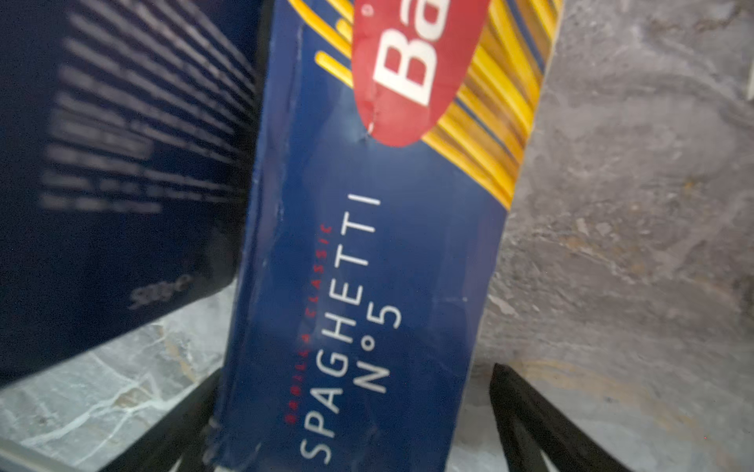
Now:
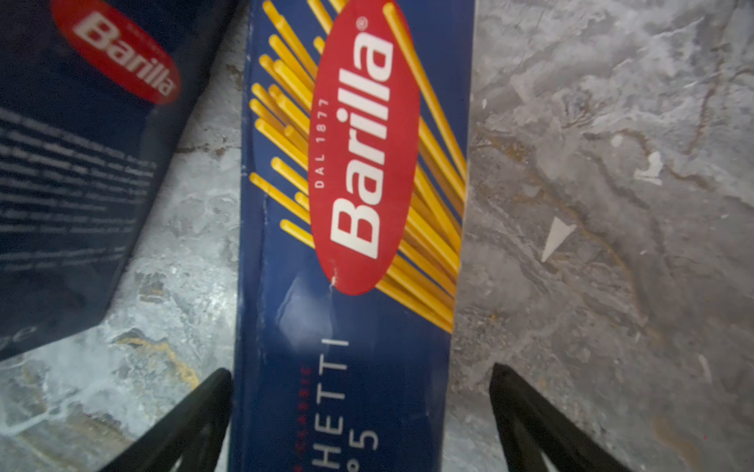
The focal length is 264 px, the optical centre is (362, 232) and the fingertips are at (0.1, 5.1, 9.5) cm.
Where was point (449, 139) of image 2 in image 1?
out of view
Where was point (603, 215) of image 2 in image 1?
out of view
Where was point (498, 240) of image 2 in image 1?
[683, 86]
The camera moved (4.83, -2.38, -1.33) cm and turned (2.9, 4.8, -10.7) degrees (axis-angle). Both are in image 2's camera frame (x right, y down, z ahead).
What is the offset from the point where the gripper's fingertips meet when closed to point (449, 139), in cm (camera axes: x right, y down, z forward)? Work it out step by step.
Match in image 1: out of view, so can't triangulate
Depth: about 7.7 cm
Right of the camera: about 2.6 cm
Down from the camera: about -2.5 cm
Offset = (right, down, depth) - fingertips = (2.6, -2.5, 7.7) - (0.1, 5.1, 9.5) = (2.5, -7.6, -1.8) cm
Between the fingers? no
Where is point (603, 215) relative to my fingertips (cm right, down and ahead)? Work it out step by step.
Match in image 1: out of view, so can't triangulate
Depth: about 11.3 cm
Right of the camera = (x - centre x) * depth / focal length = (603 - 362) * 11.3 / 264 = 10.3 cm
Down from the camera = (y - centre y) * depth / focal length = (215 - 232) * 11.3 / 264 = -0.7 cm
Offset = (right, down, depth) - fingertips = (10.3, -0.7, 11.3) - (0.1, 5.1, 9.5) = (10.2, -5.8, 1.8) cm
Between the fingers? no
